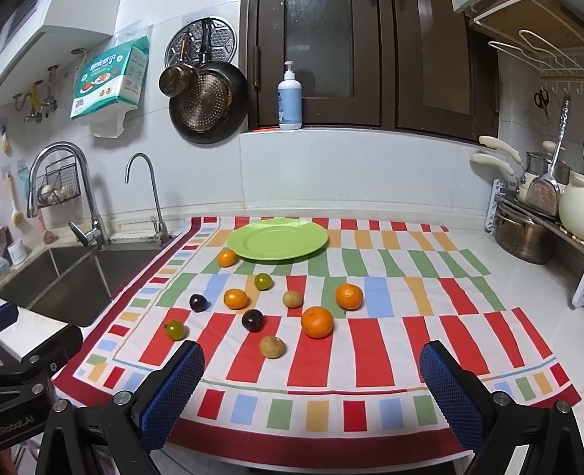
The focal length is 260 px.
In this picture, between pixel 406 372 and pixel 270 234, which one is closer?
pixel 406 372

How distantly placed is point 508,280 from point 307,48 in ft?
2.484

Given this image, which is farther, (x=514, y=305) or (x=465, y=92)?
(x=465, y=92)

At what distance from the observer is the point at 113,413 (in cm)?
5.3

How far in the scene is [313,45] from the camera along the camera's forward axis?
0.586m

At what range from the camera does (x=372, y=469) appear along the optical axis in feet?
0.489

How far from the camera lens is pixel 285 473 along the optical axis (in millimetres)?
165

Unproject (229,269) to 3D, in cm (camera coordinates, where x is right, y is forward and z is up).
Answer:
(-12.0, 48.6, -6.0)

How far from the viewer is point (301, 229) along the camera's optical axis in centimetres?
62.4

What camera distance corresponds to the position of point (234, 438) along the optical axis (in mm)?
188

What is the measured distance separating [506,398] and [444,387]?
0.026 meters

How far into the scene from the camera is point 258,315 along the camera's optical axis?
332 millimetres

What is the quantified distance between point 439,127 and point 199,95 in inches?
25.59

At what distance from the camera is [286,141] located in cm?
62.9

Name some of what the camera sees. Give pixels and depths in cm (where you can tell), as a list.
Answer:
- striped cloth (368,355): 27.8 cm
- green plate (278,239): 59.2 cm
- steel double sink (55,279)

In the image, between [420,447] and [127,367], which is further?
[127,367]

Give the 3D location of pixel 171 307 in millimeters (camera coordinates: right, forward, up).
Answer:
(-198, 380, -108)

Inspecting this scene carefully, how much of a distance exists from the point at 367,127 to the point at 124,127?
28.33 inches
